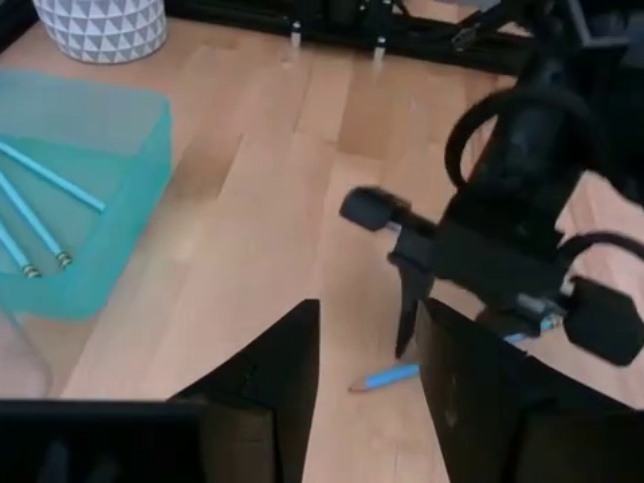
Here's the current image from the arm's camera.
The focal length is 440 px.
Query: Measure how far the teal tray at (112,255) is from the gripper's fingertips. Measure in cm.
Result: Distance is 25.3cm.
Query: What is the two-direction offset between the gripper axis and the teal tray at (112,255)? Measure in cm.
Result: Move the gripper 16.4cm to the left and 5.4cm down.
